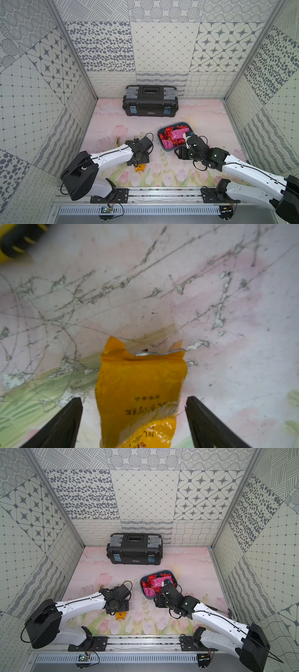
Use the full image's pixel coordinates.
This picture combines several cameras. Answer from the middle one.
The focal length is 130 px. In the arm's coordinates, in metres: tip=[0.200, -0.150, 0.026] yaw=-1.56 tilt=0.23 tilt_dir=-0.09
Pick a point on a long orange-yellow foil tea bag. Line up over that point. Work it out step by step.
Long orange-yellow foil tea bag: pixel (139, 384)
Where the gripper would land: (134, 403)
Offset right in the picture ≈ 0.003 m
Offset up in the picture ≈ 0.026 m
Picture right, in the arm's axes = (cos(yaw), sin(yaw)) = (cos(-1.56), sin(-1.56)) = (0.011, -1.000)
Picture up, in the arm's axes = (-sin(yaw), cos(yaw)) = (1.000, 0.011)
Move = offset right * picture right + offset up * picture up = 0.003 * (0.011, -1.000) + 0.026 * (1.000, 0.011) = (0.026, -0.003) m
Goal = tip + move = (0.200, -0.150) + (0.026, -0.003) = (0.226, -0.153) m
Distance to move = sqrt(0.026^2 + (-0.003)^2) = 0.026 m
Already lined up (within 0.02 m)? 0.026 >= 0.02, so no
